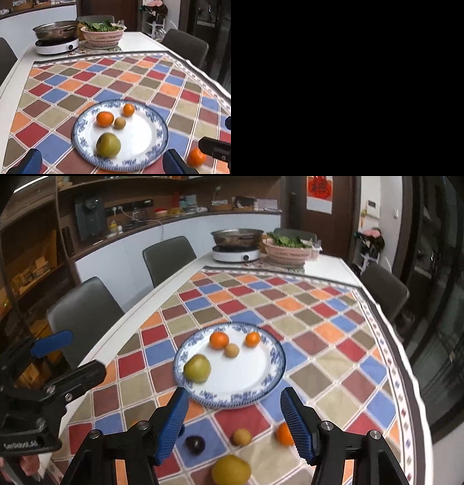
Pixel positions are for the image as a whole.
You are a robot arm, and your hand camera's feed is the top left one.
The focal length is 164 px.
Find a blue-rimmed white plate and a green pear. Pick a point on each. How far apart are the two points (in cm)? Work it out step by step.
Blue-rimmed white plate: at (159, 151), depth ≈ 31.0 cm
Green pear: at (108, 145), depth ≈ 29.4 cm
Offset across the image ≈ 10.6 cm
Depth offset = 31.0 - 29.4 = 1.6 cm
Total distance = sqrt(offset across the image^2 + depth offset^2) = sqrt(10.6^2 + 1.6^2) = 10.7 cm
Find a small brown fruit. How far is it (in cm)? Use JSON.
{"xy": [119, 122], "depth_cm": 37.2}
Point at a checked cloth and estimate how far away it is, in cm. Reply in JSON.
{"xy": [77, 85], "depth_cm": 55.4}
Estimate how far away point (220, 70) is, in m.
1.303
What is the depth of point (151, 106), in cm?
45.1
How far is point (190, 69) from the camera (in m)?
0.661
